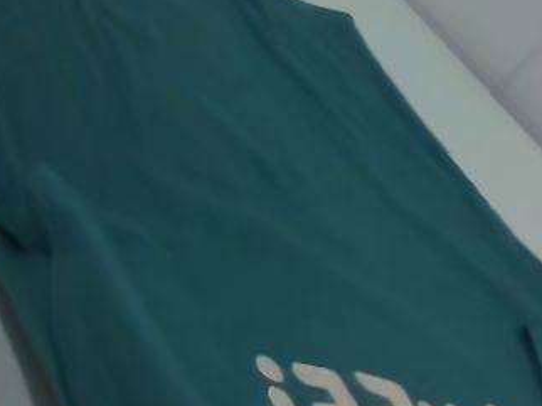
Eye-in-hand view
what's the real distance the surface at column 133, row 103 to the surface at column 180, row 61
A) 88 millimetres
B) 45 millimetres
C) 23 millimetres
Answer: A) 88 millimetres
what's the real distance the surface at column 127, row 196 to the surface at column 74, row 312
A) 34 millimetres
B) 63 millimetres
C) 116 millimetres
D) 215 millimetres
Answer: C) 116 millimetres
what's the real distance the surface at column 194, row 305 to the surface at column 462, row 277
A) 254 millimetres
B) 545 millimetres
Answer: A) 254 millimetres
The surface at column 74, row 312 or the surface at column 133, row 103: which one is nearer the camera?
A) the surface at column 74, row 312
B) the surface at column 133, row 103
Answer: A) the surface at column 74, row 312
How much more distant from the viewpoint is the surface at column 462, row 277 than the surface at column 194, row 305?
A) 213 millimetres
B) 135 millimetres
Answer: A) 213 millimetres
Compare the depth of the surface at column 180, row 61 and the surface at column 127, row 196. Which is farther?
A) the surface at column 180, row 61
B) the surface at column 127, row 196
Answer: A) the surface at column 180, row 61
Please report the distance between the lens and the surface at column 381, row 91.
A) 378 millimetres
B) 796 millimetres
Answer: B) 796 millimetres
